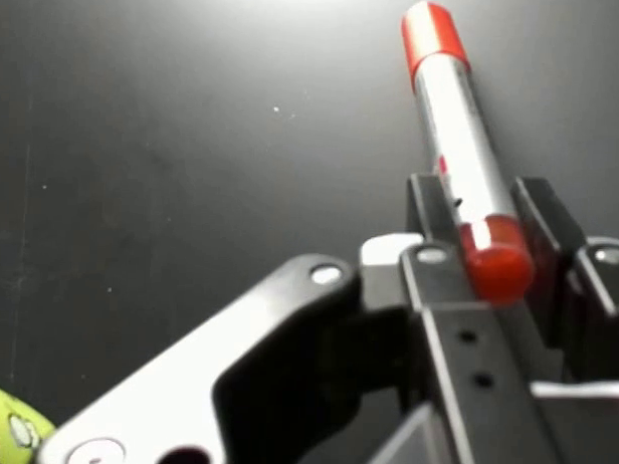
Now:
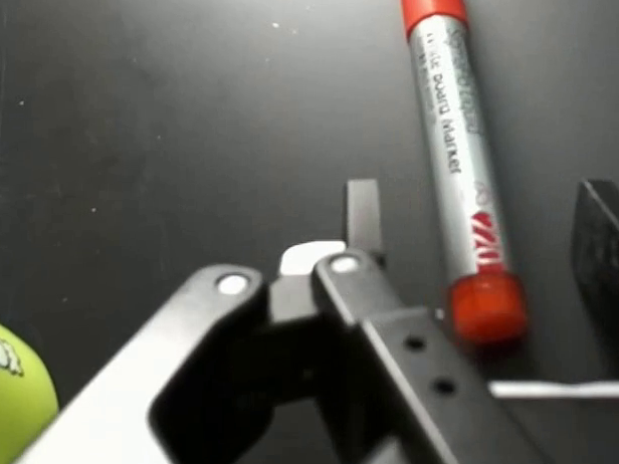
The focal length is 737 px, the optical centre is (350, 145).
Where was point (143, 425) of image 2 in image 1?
on the gripper
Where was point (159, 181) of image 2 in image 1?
[170, 262]
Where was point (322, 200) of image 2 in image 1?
hidden
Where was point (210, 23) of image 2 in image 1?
[217, 108]
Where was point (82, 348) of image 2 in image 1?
hidden
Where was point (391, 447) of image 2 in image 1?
on the gripper
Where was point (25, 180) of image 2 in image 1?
[48, 261]
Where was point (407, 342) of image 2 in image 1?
on the gripper
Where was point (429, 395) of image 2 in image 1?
on the gripper
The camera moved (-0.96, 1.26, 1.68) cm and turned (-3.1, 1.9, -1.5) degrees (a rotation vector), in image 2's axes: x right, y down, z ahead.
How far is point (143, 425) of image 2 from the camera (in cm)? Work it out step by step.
Match in image 1: it moves with the camera, so can't triangulate
Depth ≈ 8.6 cm
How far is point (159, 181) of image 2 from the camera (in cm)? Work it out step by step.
Match in image 1: (170, 262)
Lens distortion: small
Corrected for the turn = (170, 262) rotated by (3.1, -1.9, 1.5) degrees = (143, 217)
Shift in y = 217 - 181 = 36 px
Pixels from centre = 217 - 145 = 72 px
Depth = (focal length × move down - pixels from centre × move ahead) / shift = (737 × 1.26 - 72 × 1.68) / 36 = (928.62 - 120.96) / 36 = 807.66 / 36 = 22.4 cm
